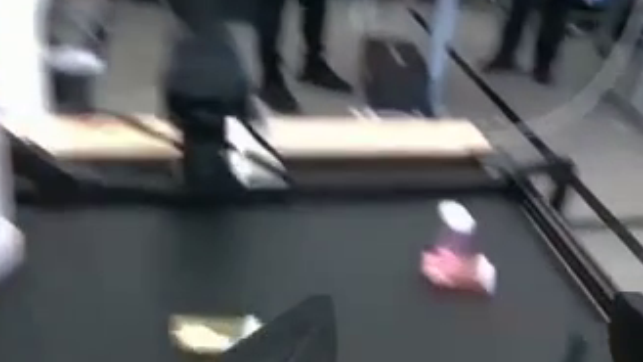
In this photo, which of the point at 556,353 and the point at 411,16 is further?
the point at 411,16

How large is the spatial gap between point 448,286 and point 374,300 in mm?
77

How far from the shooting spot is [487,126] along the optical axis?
2.928m

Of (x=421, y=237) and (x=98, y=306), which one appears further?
(x=421, y=237)

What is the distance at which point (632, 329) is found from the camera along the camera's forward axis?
90mm

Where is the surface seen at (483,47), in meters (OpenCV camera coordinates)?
(1.019, -0.827, 3.873)

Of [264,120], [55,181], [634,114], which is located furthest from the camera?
[634,114]

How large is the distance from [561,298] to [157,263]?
1.257 ft

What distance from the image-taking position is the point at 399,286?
58.9 cm

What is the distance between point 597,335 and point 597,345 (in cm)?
1.4

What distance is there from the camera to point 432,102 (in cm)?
296.5

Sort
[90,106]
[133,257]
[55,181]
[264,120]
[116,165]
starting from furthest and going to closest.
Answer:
[90,106] → [264,120] → [116,165] → [55,181] → [133,257]

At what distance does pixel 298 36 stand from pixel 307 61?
0.212 metres

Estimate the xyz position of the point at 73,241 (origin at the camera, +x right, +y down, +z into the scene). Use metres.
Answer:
(-0.223, 0.056, 0.613)

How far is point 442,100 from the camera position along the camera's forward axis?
315.7 cm

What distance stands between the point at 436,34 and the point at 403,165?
89.51 inches

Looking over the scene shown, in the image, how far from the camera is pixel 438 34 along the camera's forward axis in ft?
9.488

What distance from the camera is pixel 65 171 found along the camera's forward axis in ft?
2.141

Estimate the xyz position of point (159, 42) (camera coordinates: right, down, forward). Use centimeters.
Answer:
(-79.4, -69.4, 335.8)

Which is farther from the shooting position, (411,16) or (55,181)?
(411,16)

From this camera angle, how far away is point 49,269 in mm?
579

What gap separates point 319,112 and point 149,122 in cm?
211.8

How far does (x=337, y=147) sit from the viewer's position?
0.789 m
